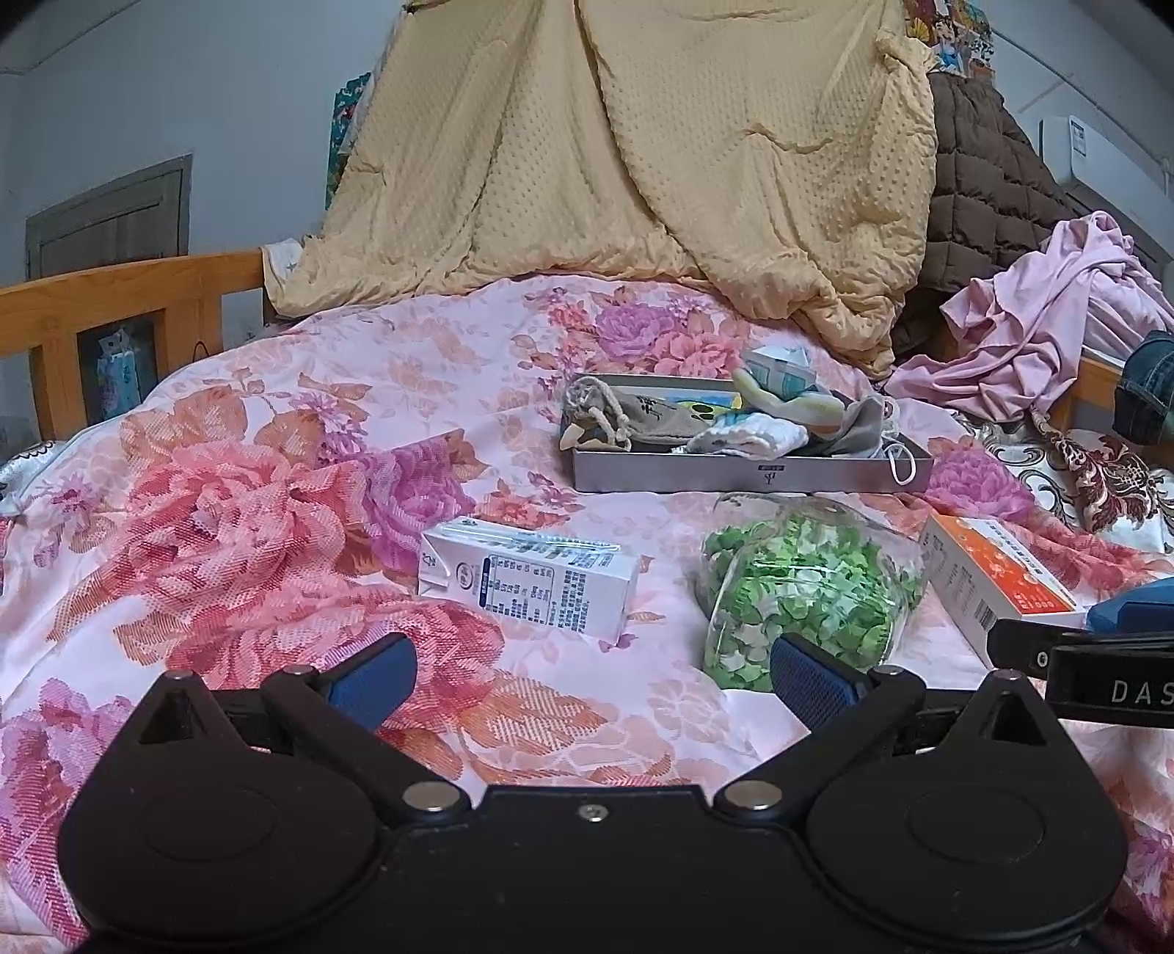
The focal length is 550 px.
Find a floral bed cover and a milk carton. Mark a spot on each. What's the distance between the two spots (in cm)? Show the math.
Floral bed cover: at (241, 470), depth ~ 26.0 cm
Milk carton: at (527, 580), depth ~ 26.6 cm
Gap across the image ~ 17.3 cm
Depth gap = 26.6 - 26.0 = 0.6 cm
Total distance = sqrt(gap across the image**2 + depth gap**2) = sqrt(17.3**2 + 0.6**2) = 17.3 cm
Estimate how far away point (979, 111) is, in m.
0.62
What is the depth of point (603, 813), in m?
0.06
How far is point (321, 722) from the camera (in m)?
0.07
